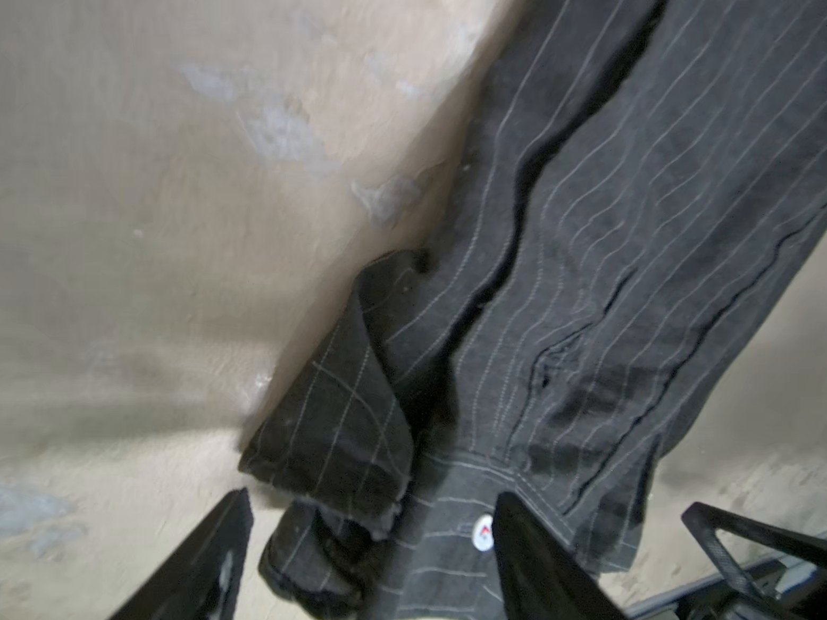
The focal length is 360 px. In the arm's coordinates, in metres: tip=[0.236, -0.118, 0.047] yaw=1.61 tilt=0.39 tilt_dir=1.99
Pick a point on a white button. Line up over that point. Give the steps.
White button: pixel (481, 535)
Where the gripper would land: (355, 484)
Gap right in the picture ≈ 0.045 m
Gap up in the picture ≈ -0.032 m
Picture right, in the arm's axes = (cos(yaw), sin(yaw)) = (cos(1.61), sin(1.61)) = (-0.039, 0.999)
Picture up, in the arm's axes = (-sin(yaw), cos(yaw)) = (-0.999, -0.039)
Move = gap right × picture right + gap up × picture up = 0.045 × (-0.039, 0.999) + (-0.032) × (-0.999, -0.039) = (0.030, 0.046) m
Goal = tip + move = (0.236, -0.118) + (0.030, 0.046) = (0.266, -0.072) m
Length of the move = √(0.030² + 0.046²) = 0.055 m
Lined up before moving (within 0.02 m)? 0.055 ≥ 0.02, so no
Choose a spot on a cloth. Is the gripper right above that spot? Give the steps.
Cloth: pixel (679, 131)
Where the gripper would land: (355, 484)
Gap right in the picture ≈ 0.121 m
Gap up in the picture ≈ 0.093 m
Picture right, in the arm's axes = (cos(yaw), sin(yaw)) = (cos(1.61), sin(1.61)) = (-0.039, 0.999)
Picture up, in the arm's axes = (-sin(yaw), cos(yaw)) = (-0.999, -0.039)
Move = gap right × picture right + gap up × picture up = 0.121 × (-0.039, 0.999) + 0.093 × (-0.999, -0.039) = (-0.098, 0.117) m
Goal = tip + move = (0.236, -0.118) + (-0.098, 0.117) = (0.138, -0.001) m
Length of the move = √((-0.098)² + 0.117²) = 0.153 m
Lined up (within 0.02 m)? 0.153 ≥ 0.02, so no
